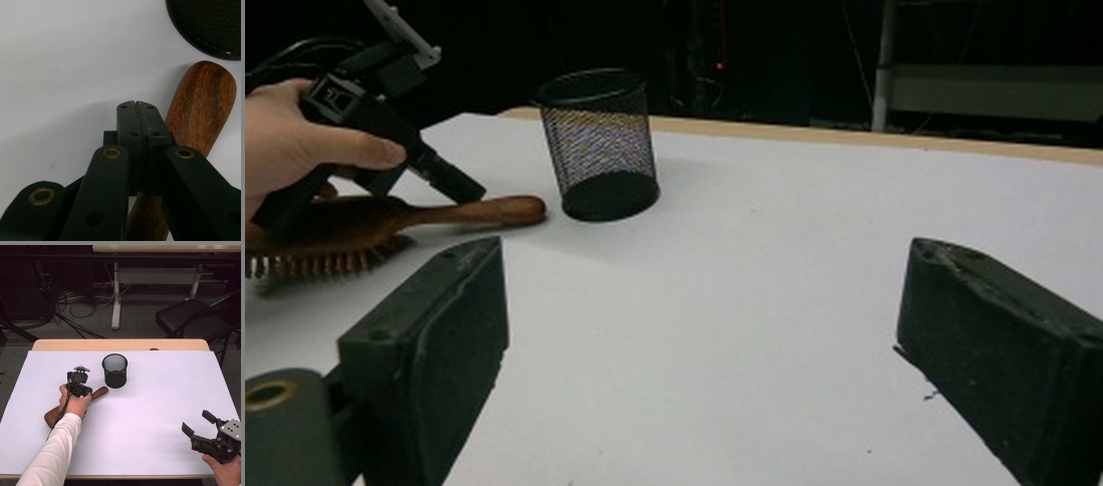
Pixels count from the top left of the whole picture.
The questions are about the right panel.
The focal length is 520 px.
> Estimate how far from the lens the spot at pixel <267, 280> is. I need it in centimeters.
The camera is 37.6 centimeters from the spot at pixel <267, 280>.
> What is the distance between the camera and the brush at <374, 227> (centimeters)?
Its depth is about 36.4 centimeters.
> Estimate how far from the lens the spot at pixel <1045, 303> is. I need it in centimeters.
Around 7.1 centimeters.
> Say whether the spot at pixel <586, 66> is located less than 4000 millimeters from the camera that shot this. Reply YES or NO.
YES.
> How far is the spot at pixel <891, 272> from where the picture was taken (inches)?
12.0 inches or so.
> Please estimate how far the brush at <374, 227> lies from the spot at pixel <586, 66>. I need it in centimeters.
142.0 centimeters or so.
